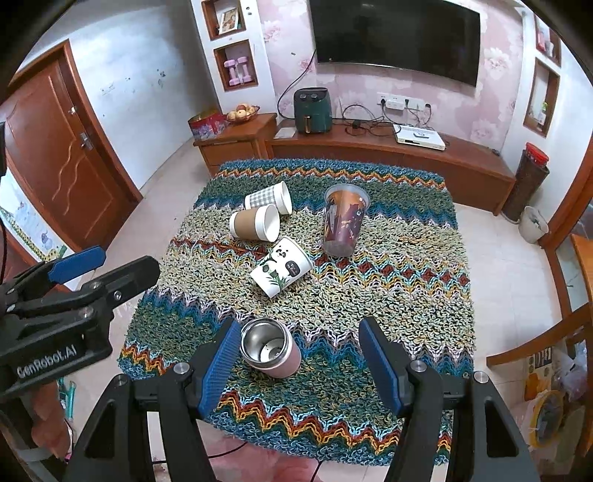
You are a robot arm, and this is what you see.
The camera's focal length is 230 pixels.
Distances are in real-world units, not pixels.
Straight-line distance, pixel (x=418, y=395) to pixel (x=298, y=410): 26.7 centimetres.
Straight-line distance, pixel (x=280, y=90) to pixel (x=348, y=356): 170.9 centimetres.
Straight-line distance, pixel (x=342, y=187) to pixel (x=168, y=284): 39.2 centimetres.
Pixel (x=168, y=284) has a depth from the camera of 41.7 centimetres.
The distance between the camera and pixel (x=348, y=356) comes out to 30.6 centimetres.
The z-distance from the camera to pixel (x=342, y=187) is 38.7 centimetres.
